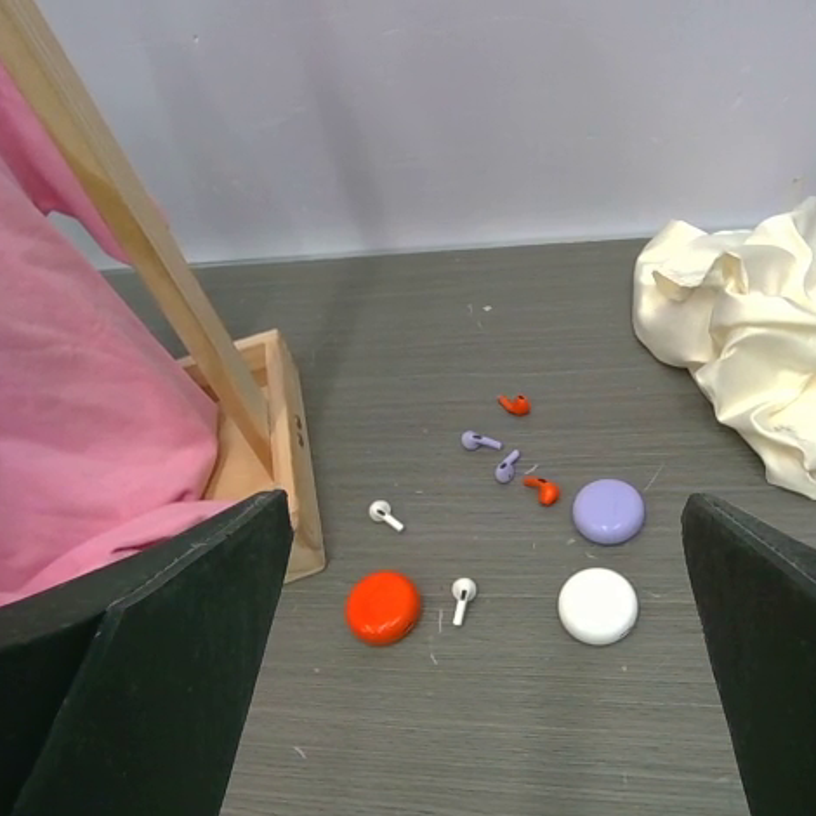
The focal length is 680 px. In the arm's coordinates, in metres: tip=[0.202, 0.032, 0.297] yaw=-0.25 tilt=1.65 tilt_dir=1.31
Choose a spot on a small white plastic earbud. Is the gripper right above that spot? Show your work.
Small white plastic earbud: at (377, 511)
Going straight down, the gripper lands: below the image
Error right in the image ≈ -0.130 m
Error up in the image ≈ 0.219 m
Image right, in the arm's axes = (cos(yaw), sin(yaw)) = (cos(-0.25), sin(-0.25)) = (0.969, -0.247)
Image up, in the arm's axes = (-sin(yaw), cos(yaw)) = (0.247, 0.969)
Move = error right * image right + error up * image up = -0.130 * (0.969, -0.247) + 0.219 * (0.247, 0.969) = (-0.072, 0.244) m
Goal = tip + move = (0.202, 0.032) + (-0.072, 0.244) = (0.130, 0.276) m
Distance to move = sqrt((-0.072)^2 + 0.244^2) = 0.254 m
Lined up (within 0.02 m)? 0.254 >= 0.02, so no
